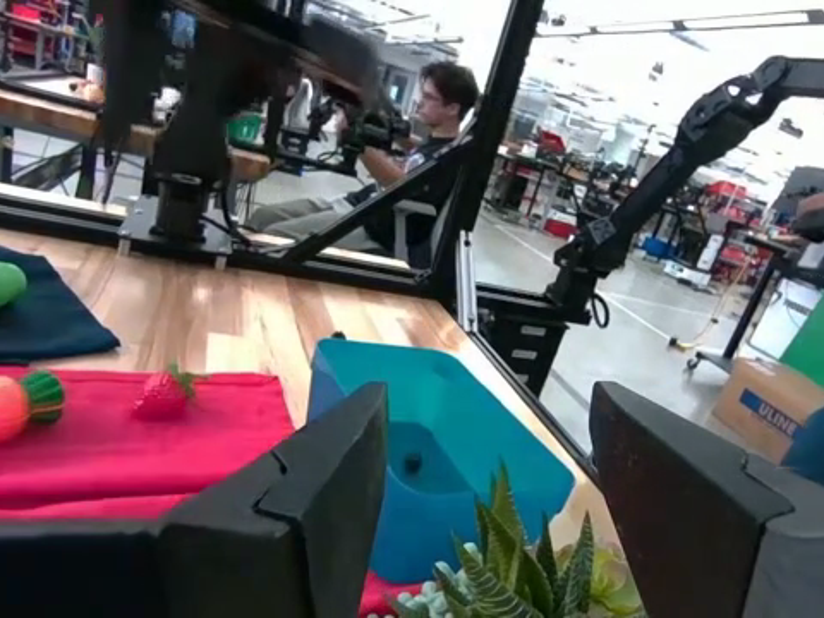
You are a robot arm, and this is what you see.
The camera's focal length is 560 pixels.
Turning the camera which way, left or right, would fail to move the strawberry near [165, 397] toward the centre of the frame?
right
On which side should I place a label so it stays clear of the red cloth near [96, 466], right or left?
right
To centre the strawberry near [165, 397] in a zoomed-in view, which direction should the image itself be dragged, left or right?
right
